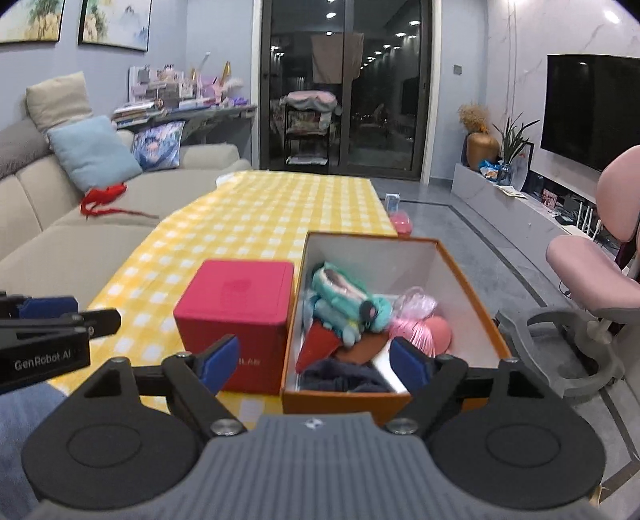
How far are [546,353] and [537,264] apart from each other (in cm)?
79.1

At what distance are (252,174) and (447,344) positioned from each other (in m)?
1.08

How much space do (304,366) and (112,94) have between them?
206.6 cm

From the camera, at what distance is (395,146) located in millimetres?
2877

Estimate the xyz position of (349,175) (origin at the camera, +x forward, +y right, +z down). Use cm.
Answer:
(291.8, 31.8, -95.0)

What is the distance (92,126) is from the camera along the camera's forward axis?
3.300ft

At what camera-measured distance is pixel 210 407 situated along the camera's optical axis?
0.06 meters

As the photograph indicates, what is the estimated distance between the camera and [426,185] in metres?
2.81

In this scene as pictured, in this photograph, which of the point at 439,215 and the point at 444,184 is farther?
the point at 444,184

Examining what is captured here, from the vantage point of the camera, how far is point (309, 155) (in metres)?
2.90

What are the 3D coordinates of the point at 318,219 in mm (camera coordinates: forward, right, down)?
(802, 2, -137)

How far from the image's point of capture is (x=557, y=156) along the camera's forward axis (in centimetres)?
137.6

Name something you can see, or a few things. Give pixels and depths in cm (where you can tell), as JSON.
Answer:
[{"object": "closed red box", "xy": [240, 307], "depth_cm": 29.0}, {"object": "dark blue cloth", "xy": [339, 376], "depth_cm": 32.7}, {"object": "teal plush toy", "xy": [343, 295], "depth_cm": 38.8}, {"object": "pink chair", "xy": [592, 256]}, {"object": "yellow checked table", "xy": [256, 216], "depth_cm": 79.8}, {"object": "orange box", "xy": [472, 295], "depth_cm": 33.1}]

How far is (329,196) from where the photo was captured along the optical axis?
0.98 metres

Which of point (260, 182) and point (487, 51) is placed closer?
point (260, 182)

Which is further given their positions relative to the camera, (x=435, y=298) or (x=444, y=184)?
(x=444, y=184)

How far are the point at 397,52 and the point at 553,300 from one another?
2.64 meters

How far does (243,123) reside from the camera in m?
2.56
